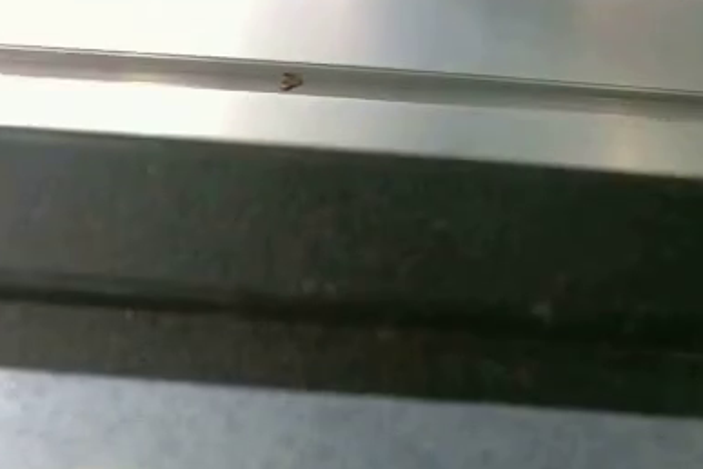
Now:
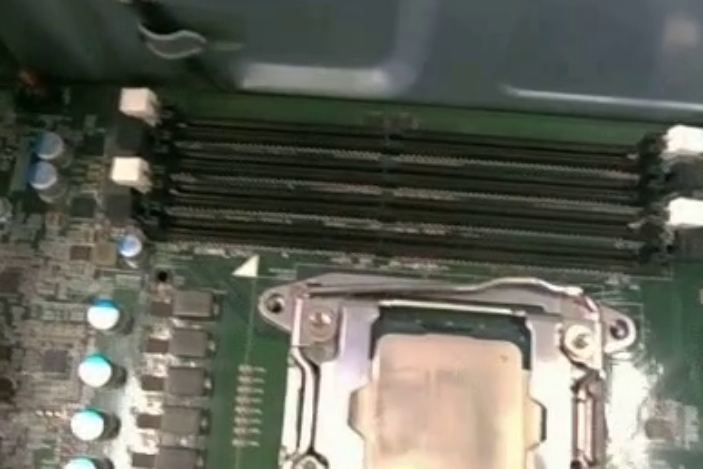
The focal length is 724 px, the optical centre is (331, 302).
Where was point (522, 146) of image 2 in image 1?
hidden
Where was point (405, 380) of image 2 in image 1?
out of view
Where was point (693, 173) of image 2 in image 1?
out of view
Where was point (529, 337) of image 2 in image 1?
out of view
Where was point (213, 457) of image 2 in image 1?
out of view
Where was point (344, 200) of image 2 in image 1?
out of view
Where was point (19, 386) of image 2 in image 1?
out of view
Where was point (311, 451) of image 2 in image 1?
out of view
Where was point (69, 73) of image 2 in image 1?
out of view
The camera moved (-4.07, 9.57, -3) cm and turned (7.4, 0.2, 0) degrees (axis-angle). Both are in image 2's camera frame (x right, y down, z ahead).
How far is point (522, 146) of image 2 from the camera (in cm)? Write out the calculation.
In image 1: hidden, so can't triangulate
Estimated depth ≈ 20.5 cm
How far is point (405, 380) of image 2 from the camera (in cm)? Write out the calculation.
In image 1: out of view, so can't triangulate
Estimated depth ≈ 18.7 cm
